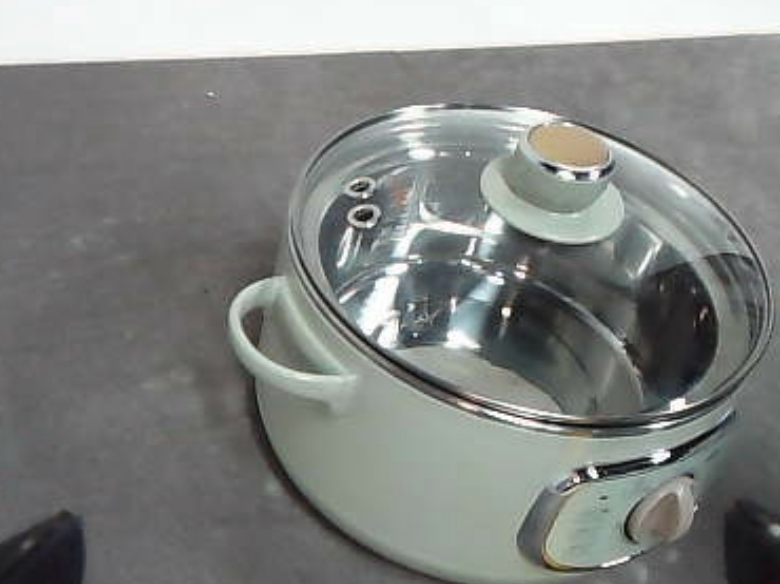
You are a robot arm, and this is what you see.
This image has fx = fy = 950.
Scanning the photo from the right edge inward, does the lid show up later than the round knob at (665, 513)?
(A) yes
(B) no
(A) yes
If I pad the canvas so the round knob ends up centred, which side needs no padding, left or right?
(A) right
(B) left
(B) left
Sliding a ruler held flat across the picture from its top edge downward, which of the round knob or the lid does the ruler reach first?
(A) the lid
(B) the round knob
(A) the lid
